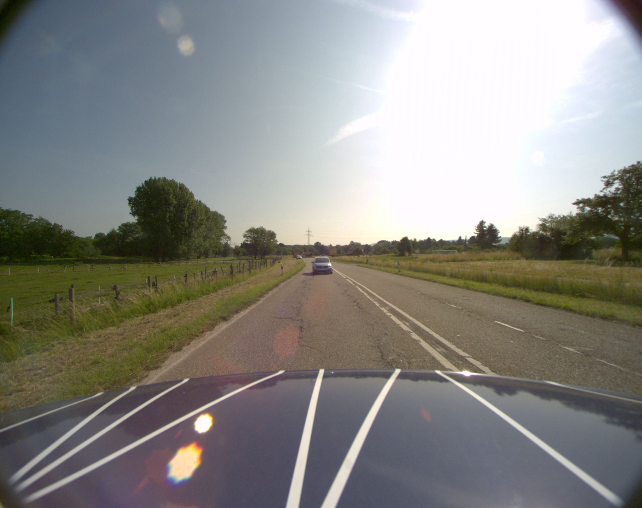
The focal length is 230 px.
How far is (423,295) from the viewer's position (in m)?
9.08

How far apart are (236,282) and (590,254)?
40739 millimetres

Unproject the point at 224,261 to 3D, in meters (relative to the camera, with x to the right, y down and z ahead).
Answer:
(-32.25, 1.54, 74.60)

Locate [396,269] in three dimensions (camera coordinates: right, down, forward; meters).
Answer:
(7.33, 1.26, 22.27)

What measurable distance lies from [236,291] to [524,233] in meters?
38.6

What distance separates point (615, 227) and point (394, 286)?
2524 centimetres

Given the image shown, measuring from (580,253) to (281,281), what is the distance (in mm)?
36569

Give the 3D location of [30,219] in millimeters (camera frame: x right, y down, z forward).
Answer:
(-87993, -11132, 68012)

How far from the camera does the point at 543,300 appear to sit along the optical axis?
7.57m

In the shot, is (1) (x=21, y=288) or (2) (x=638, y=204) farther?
(1) (x=21, y=288)

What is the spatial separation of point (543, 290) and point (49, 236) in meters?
112

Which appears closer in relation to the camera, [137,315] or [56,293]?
[137,315]

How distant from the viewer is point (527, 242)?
3125cm

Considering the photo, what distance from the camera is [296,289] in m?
11.6

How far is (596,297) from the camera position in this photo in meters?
6.95

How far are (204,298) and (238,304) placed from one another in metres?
6.08

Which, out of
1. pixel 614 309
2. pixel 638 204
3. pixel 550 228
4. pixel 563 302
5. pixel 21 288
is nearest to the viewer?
pixel 614 309

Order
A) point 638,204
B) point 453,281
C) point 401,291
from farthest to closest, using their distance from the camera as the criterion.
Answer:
point 638,204
point 453,281
point 401,291

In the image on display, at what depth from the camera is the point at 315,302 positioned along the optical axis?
8044 millimetres

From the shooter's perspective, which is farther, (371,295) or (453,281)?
(453,281)

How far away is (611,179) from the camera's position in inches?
780

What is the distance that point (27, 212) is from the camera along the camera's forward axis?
226 feet

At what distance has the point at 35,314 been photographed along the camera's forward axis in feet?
38.7
